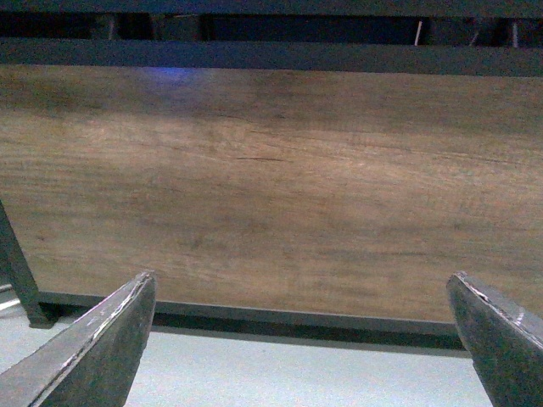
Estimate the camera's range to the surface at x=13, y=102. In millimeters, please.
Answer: 451 millimeters
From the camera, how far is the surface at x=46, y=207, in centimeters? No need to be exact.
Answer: 53 centimeters
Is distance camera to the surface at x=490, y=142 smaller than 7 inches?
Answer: no
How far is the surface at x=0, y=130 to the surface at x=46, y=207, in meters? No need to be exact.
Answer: 0.13 meters
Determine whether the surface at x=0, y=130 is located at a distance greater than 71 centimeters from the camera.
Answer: no
